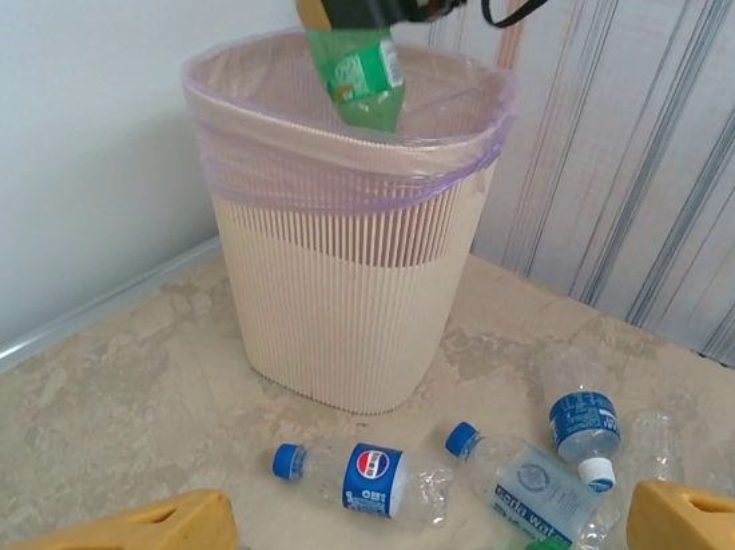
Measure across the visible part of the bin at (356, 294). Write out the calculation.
Real span ≈ 22.3 cm
Edge pixels: (205, 168), (468, 254)
Apparent span = √((468 - 205)² + (254 - 168)²) = 277 px
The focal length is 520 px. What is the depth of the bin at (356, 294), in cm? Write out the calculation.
Depth = focal length · real span / apparent span = 520 · 22.3 / 277 = 41.9 cm
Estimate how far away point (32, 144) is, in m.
0.550
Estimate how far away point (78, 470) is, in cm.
45.4
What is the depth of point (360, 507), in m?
0.436
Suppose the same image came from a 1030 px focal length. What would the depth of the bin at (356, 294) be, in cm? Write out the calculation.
Depth = focal length · real span / apparent span = 1030 · 22.3 / 277 = 82.9 cm
